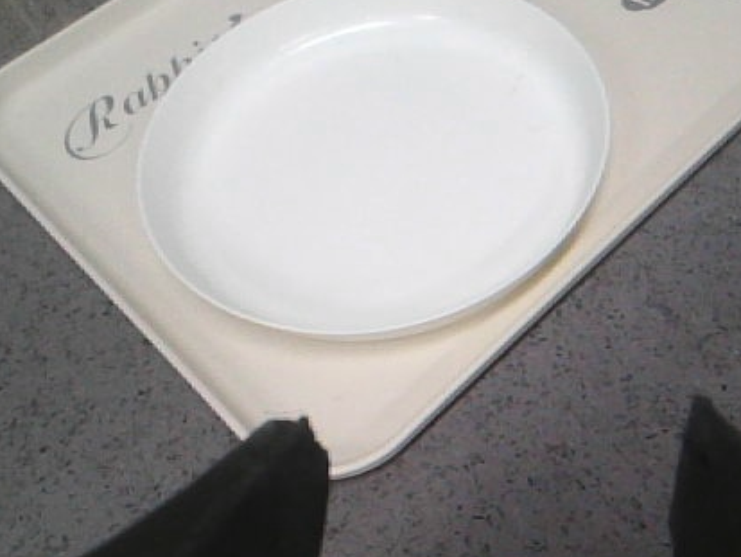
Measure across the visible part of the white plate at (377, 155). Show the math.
True size ≈ 18.3 cm
Edge pixels: (142, 206), (607, 107)
Size in pixels = √((607 - 142)² + (206 - 107)²) = 475 px
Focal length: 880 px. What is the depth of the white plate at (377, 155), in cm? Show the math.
Depth = focal length × true size / size in pixels = 880 × 18.3 / 475 = 33.9 cm
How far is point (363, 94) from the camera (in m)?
0.380
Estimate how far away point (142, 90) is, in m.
0.398
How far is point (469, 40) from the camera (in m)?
0.388
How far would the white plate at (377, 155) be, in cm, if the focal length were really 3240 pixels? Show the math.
Depth = focal length × true size / size in pixels = 3240 × 18.3 / 475 = 124.8 cm
